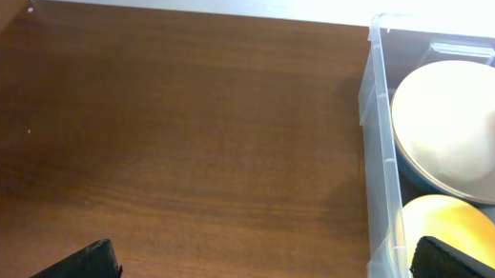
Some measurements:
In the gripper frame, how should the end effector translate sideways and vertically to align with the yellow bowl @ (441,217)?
19.0 centimeters right and 14.9 centimeters down
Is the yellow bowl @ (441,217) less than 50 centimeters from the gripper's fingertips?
yes
